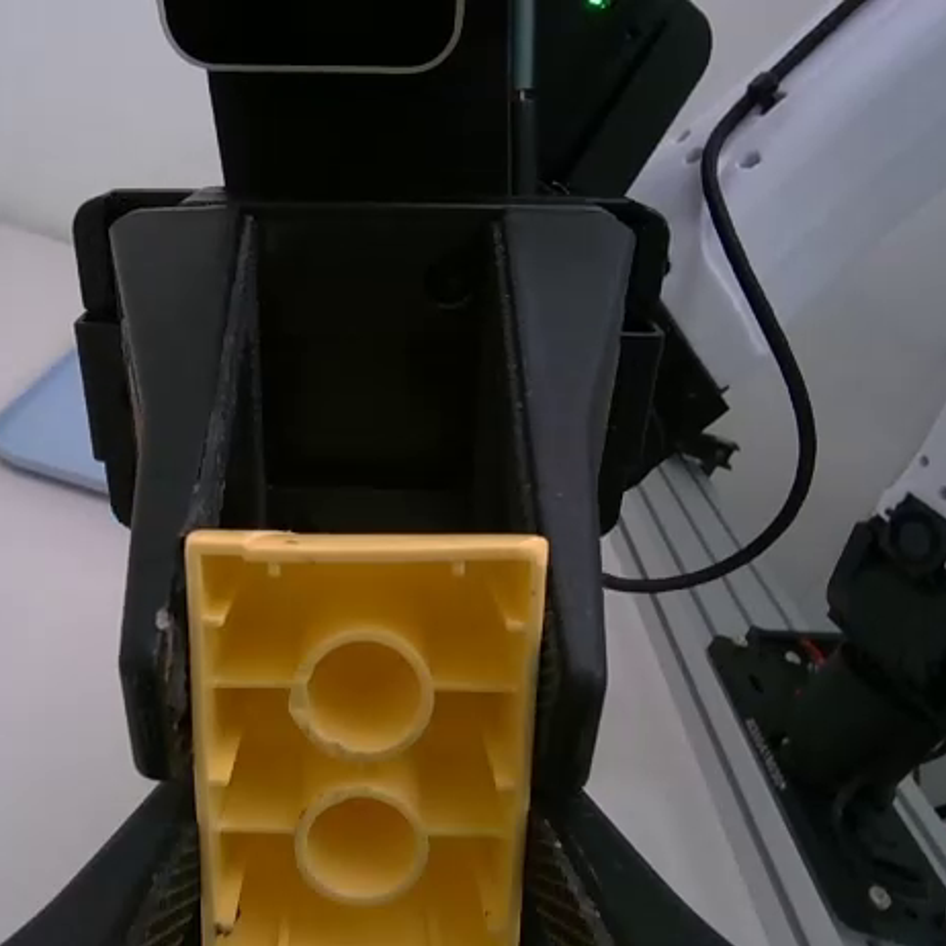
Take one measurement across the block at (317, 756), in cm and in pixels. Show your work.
Real size ≈ 3.1 cm
Endpoints: (195, 756), (531, 756)
Apparent size = 531 - 195 = 336 px
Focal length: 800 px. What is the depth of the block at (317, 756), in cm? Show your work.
Depth = focal length × real size / apparent size = 800 × 3.1 / 336 = 7.4 cm
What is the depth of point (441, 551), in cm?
7.3
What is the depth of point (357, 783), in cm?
7.6
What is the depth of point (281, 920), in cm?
8.0
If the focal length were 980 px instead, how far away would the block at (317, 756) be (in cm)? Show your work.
Depth = focal length × real size / apparent size = 980 × 3.1 / 336 = 9.0 cm
